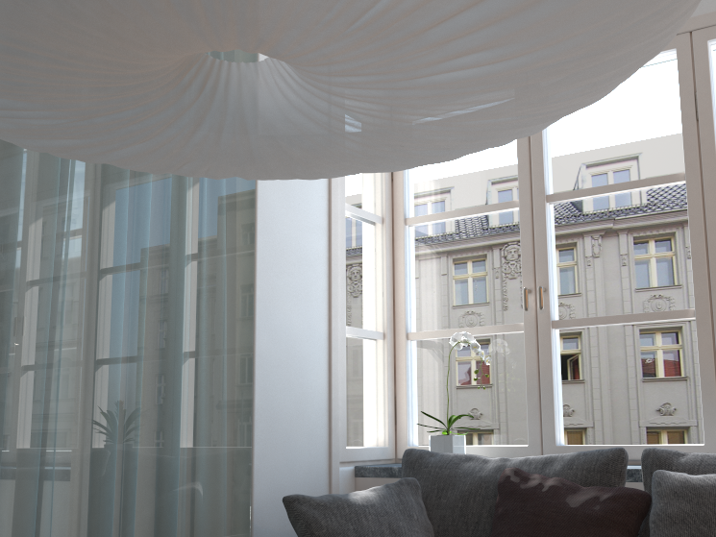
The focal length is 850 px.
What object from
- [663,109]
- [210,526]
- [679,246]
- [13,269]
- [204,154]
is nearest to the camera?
[204,154]

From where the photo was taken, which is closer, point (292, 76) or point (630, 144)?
point (292, 76)

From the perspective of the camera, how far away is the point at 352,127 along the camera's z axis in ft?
4.74

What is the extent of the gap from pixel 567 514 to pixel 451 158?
127cm

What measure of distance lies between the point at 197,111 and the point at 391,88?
35 cm

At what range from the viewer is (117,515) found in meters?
2.47

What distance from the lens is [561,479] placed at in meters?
2.60

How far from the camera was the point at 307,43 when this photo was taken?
113 cm

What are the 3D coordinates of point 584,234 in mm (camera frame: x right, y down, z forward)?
(16545, -2456, 61387)

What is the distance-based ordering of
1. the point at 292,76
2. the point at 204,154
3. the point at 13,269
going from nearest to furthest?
the point at 292,76
the point at 204,154
the point at 13,269

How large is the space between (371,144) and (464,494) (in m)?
1.63

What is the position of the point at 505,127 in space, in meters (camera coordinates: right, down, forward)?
(0.26, -0.25, 1.50)

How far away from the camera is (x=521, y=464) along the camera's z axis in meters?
2.79

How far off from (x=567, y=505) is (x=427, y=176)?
3011cm

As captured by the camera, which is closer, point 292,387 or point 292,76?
point 292,76

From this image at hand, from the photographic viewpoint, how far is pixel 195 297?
2837 millimetres

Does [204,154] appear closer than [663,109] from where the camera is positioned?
Yes

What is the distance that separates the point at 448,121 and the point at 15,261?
140 centimetres

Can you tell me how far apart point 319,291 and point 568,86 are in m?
2.15

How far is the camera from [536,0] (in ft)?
3.52

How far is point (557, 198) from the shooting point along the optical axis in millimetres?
3510

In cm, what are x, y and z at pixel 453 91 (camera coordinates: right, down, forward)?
(14, -27, 129)

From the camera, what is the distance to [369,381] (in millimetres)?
39333
